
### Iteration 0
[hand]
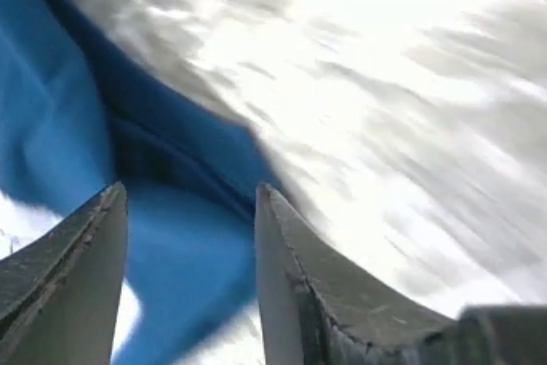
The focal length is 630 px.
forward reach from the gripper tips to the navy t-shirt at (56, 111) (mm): 64

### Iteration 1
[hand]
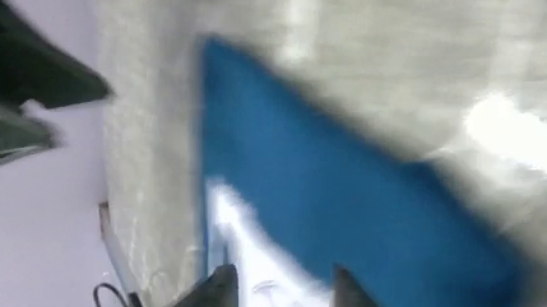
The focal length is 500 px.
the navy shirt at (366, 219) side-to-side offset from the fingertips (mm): right 29
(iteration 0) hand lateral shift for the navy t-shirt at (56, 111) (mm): left 50
